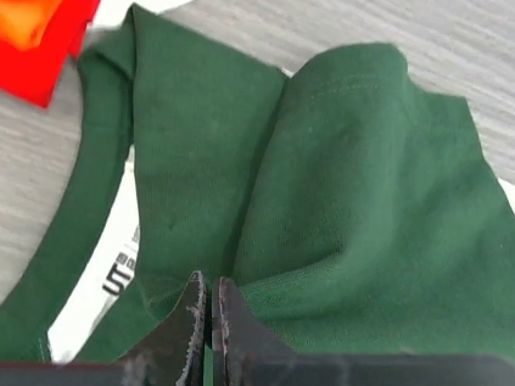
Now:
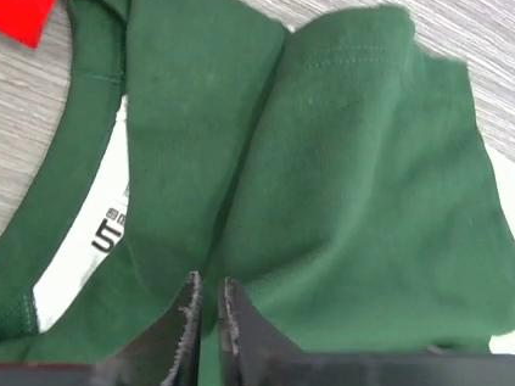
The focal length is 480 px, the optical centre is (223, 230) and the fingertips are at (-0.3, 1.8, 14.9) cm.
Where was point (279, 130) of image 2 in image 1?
[282, 160]
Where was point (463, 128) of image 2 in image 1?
[471, 159]
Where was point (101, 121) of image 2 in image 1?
[110, 170]
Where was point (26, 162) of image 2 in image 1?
[40, 212]
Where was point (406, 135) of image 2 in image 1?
[417, 166]
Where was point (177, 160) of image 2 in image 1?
[185, 200]
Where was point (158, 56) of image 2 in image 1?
[164, 108]
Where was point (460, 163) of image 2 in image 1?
[476, 193]
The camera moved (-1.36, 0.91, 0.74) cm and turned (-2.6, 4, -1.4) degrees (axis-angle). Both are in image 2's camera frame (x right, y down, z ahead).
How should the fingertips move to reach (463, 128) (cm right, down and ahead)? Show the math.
Same point in image 1: (471, 159)
Lens distortion: small
Without the rotation = (471, 159) rotated by (2.6, -4, 1.4) degrees = (433, 145)
Parallax in x = 433 - 463 = -30 px
Pixels from centre = 433 - 223 = 210 px
Depth = (focal length · move right - pixels from centre · move ahead) / parallax = (480 · (-1.36) - 210 · 0.74) / (-30) = (-652.8 - 155.4) / (-30) = -808.2 / (-30) = 26.9 cm
Right of the camera ≈ 13.6 cm
Down from the camera ≈ -5.8 cm
From the fingertips = (right, down, depth) - fingertips = (13.6, -5.8, 26.9) - (-0.3, 1.8, 14.9) = (13.9, -7.6, 12.0) cm
Between the fingers? no
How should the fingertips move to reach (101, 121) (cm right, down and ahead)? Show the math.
Same point in image 1: (110, 170)
Lens distortion: small
Without the rotation = (110, 170) rotated by (2.6, -4, 1.4) degrees = (75, 143)
Parallax in x = 75 - 101 = -26 px
Pixels from centre = 75 - 223 = -148 px
Depth = (focal length · move right - pixels from centre · move ahead) / parallax = (480 · (-1.36) - (-148) · 0.74) / (-26) = (-652.8 - (-109.52)) / (-26) = -543.28 / (-26) = 20.9 cm
Right of the camera = (x - centre x) · depth / focal length = (101 - 223) · 20.9 / 480 = -5.3 cm
Down from the camera = (y - centre y) · depth / focal length = (121 - 230) · 20.9 / 480 = -4.7 cm
From the fingertips = (right, down, depth) - fingertips = (-5.3, -4.7, 20.9) - (-0.3, 1.8, 14.9) = (-5.0, -6.5, 6.0) cm
Between the fingers? no
